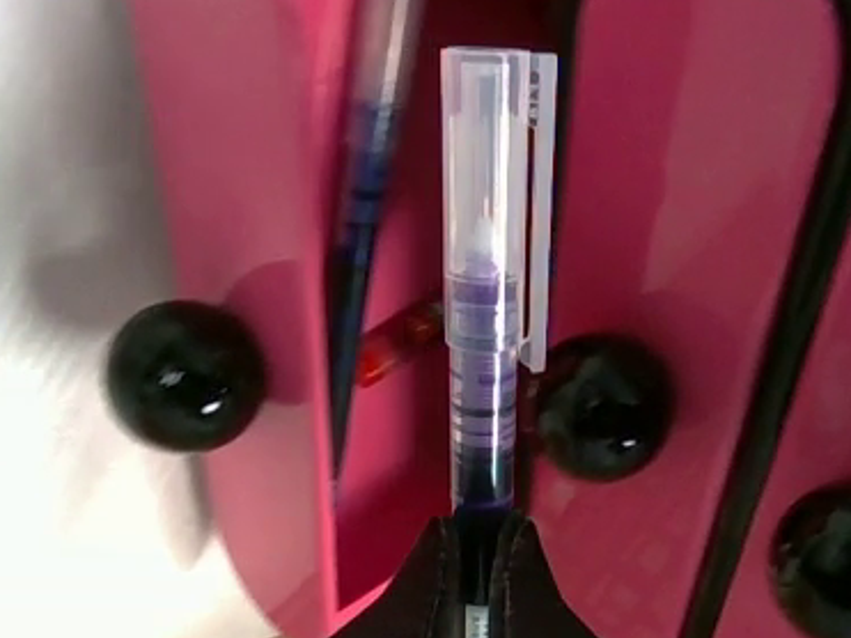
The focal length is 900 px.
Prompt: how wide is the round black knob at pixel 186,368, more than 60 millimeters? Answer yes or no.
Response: no

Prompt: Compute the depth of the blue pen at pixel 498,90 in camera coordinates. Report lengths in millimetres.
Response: 110

